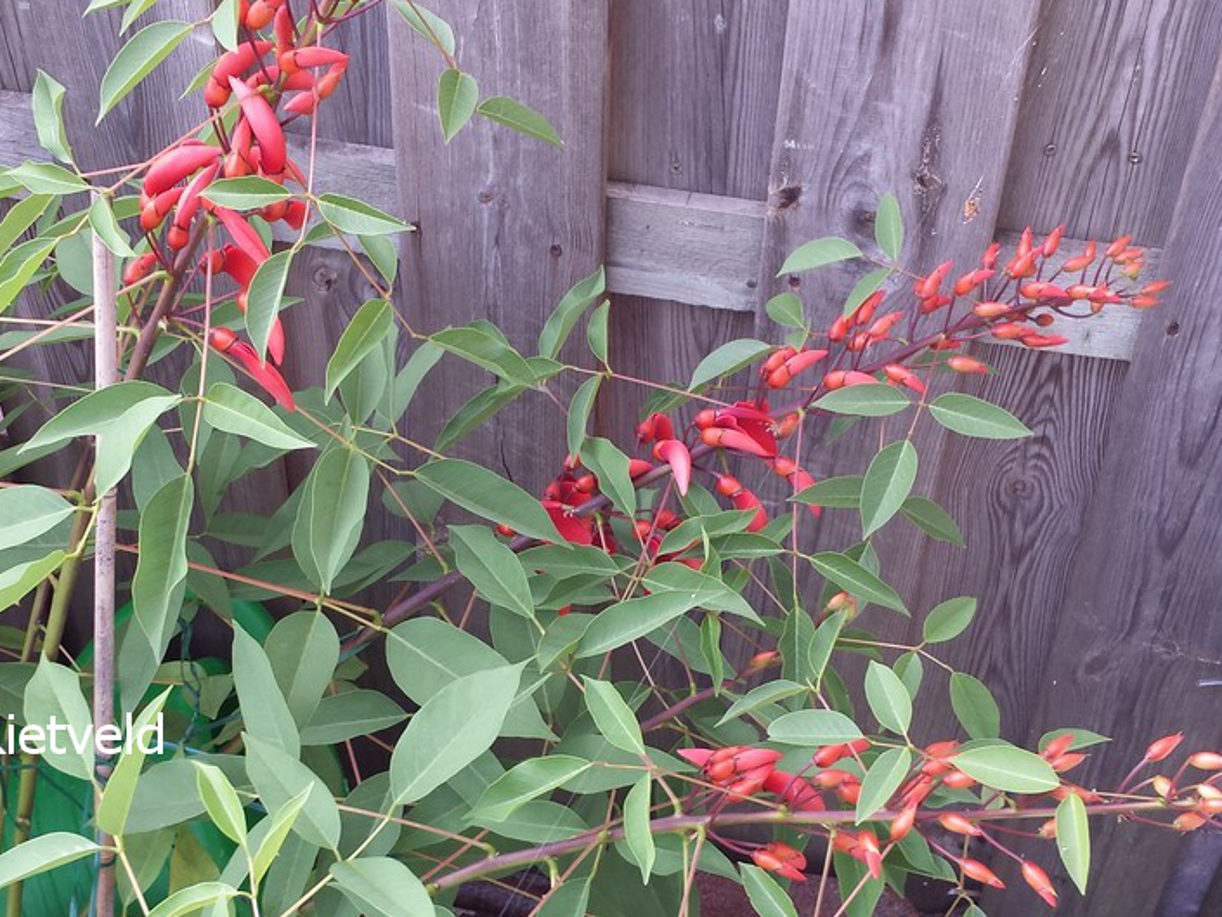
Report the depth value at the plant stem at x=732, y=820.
0.78 m
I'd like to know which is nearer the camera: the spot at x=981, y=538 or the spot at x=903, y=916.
The spot at x=981, y=538
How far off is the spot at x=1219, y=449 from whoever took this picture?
1.11 m
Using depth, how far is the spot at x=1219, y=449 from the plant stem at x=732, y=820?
0.51 m
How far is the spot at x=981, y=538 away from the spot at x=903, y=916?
0.37 m
